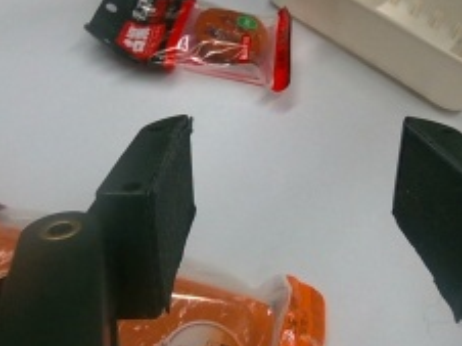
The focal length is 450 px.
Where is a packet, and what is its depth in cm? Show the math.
Location: (170, 29)
Opposite edges: (103, 1), (290, 60)
Apparent size = √((290 − 103)² + (60 − 1)²) = 196 px
True size ≈ 15.1 cm
Distance = focal length × true size ÷ apparent size = 450 × 15.1 ÷ 196 = 34.7 cm
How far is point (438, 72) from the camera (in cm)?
34.8
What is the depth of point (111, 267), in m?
0.077
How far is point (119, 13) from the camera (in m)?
0.343
